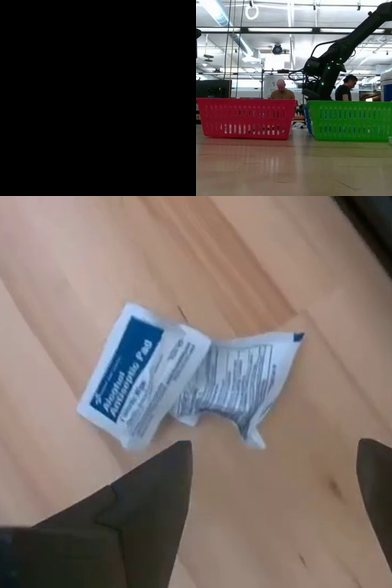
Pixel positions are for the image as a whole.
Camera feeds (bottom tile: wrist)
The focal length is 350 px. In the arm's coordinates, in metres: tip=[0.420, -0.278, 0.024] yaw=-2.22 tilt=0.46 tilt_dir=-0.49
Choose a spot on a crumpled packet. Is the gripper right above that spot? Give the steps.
Crumpled packet: pixel (187, 386)
Where the gripper would land: (279, 448)
Gap right in the picture ≈ -0.034 m
Gap up in the picture ≈ 0.023 m
Picture right, in the arm's axes = (cos(yaw), sin(yaw)) = (cos(-2.22), sin(-2.22)) = (-0.605, -0.797)
Picture up, in the arm's axes = (-sin(yaw), cos(yaw)) = (0.797, -0.605)
Move = gap right * picture right + gap up * picture up = -0.034 * (-0.605, -0.797) + 0.023 * (0.797, -0.605) = (0.039, 0.013) m
New position = tip + move = (0.420, -0.278) + (0.039, 0.013) = (0.459, -0.265) m
Distance to move = sqrt(0.039^2 + 0.013^2) = 0.041 m
Lined up (within 0.02 m)? 0.041 >= 0.02, so no
